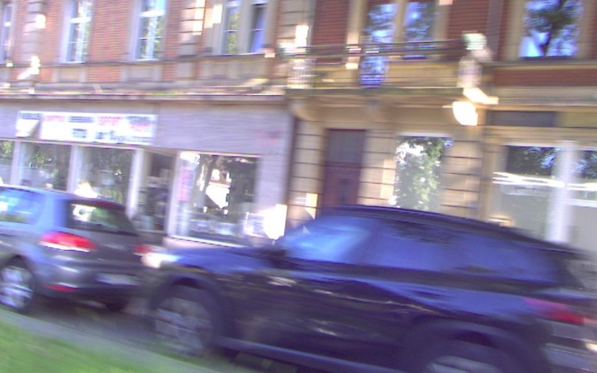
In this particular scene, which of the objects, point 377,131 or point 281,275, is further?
point 377,131

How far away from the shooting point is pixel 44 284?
6.86 m

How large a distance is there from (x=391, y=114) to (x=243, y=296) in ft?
29.5

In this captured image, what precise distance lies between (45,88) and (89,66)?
2119mm

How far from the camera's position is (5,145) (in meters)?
23.0

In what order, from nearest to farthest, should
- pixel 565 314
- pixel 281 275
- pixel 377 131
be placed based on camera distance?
pixel 565 314, pixel 281 275, pixel 377 131

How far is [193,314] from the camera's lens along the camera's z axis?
5.77m

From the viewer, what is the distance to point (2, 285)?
7176mm

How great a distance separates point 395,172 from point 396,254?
895cm

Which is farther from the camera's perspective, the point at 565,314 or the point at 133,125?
the point at 133,125

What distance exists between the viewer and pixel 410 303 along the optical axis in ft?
15.7

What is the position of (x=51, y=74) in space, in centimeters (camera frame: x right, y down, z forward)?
(-789, -343, 2026)

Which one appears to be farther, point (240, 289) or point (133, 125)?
point (133, 125)

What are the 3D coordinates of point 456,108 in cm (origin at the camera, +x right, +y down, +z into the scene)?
(308, -146, 1222)

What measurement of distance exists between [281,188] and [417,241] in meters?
8.82

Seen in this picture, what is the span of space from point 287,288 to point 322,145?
9.63 metres

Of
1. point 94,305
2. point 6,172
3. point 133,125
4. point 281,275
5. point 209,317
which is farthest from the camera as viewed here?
point 6,172

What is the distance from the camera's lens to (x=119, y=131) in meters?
18.0

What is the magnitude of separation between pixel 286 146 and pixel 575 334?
36.6ft

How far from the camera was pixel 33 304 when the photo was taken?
6936mm

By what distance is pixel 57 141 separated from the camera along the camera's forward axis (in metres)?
19.4

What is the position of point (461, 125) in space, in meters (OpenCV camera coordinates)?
(3.37, -1.19, 12.89)

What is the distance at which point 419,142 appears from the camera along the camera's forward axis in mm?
13752
